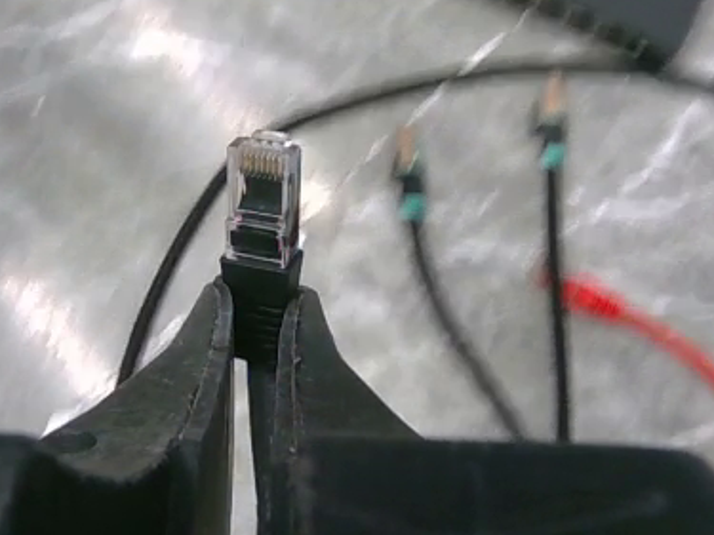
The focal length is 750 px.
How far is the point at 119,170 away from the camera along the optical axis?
34.6cm

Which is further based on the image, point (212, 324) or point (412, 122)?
point (412, 122)

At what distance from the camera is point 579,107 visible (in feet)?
1.18

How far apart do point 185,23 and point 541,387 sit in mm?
238

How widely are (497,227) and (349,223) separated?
0.07 meters

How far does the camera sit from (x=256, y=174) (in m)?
0.13

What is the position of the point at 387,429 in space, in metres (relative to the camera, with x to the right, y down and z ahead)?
(0.003, 0.017, 0.082)

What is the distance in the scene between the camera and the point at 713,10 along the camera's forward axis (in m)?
0.36

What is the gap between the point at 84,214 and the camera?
0.34 metres

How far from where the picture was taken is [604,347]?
35.2 cm

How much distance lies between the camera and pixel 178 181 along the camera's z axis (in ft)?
1.14

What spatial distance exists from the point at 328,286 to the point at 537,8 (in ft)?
0.55

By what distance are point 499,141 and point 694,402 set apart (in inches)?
5.70

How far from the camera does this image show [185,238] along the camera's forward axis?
344 mm

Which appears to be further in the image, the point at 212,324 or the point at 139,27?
the point at 139,27

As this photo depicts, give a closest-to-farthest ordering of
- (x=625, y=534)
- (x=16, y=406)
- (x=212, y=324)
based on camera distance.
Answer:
1. (x=625, y=534)
2. (x=212, y=324)
3. (x=16, y=406)

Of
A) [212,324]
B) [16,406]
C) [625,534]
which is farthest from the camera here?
[16,406]

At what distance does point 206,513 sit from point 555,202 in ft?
0.98

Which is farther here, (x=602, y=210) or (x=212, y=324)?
(x=602, y=210)

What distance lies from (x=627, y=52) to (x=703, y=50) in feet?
0.12

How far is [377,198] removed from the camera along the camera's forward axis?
351 millimetres

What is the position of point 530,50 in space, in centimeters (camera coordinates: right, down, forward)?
(8.2, -10.4, 35.9)

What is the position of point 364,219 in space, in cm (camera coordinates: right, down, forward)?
(0.3, -2.2, 35.0)
